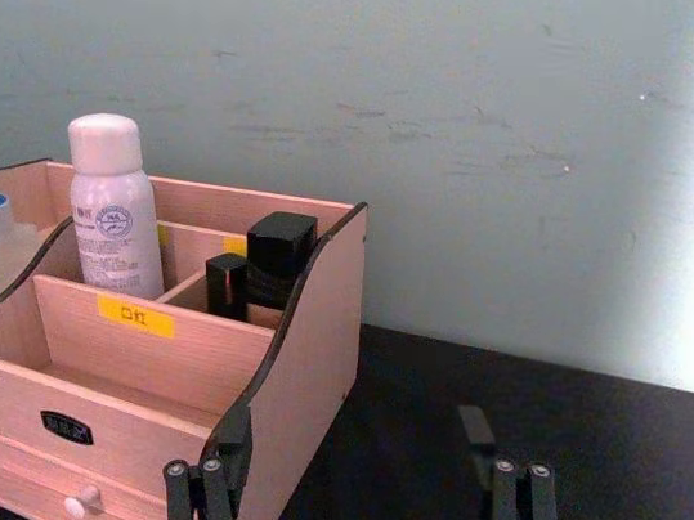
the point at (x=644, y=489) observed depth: 298 mm.
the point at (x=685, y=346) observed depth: 392 mm.
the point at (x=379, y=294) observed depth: 457 mm.
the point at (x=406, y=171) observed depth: 407 mm.
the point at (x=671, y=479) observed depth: 306 mm.
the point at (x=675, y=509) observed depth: 287 mm.
